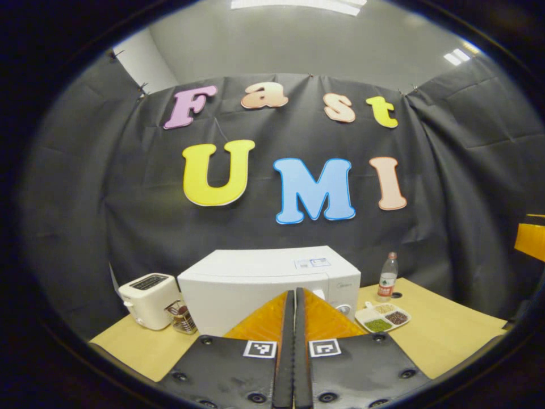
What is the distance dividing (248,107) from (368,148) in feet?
2.237

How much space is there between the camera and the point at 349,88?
871 mm

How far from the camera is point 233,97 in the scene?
2.804ft

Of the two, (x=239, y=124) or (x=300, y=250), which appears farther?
(x=239, y=124)

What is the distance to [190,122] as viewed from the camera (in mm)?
834

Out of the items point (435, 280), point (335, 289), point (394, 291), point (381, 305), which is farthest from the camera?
point (435, 280)

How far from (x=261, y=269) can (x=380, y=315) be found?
447 millimetres

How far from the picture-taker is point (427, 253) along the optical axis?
702 mm

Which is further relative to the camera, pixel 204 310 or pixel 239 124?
pixel 239 124

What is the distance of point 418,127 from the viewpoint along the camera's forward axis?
0.828 meters

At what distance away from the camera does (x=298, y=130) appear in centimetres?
81.7

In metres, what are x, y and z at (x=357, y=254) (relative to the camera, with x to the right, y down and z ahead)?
(0.388, 0.263, 0.738)

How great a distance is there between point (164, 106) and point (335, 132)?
1053mm

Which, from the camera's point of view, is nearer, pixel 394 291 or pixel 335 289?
pixel 335 289

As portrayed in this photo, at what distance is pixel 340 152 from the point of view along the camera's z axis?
806 millimetres

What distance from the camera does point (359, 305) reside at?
1.731ft

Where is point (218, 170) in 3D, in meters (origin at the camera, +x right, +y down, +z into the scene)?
(-0.245, -0.174, 0.778)

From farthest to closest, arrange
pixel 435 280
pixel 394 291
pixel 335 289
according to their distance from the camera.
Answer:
1. pixel 435 280
2. pixel 394 291
3. pixel 335 289

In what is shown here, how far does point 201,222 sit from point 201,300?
17.58 inches

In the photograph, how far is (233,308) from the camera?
13.57 inches

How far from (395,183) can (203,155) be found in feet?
3.188

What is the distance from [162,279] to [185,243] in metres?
0.222

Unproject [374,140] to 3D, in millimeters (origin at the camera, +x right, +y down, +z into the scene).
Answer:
(546, -408, 822)
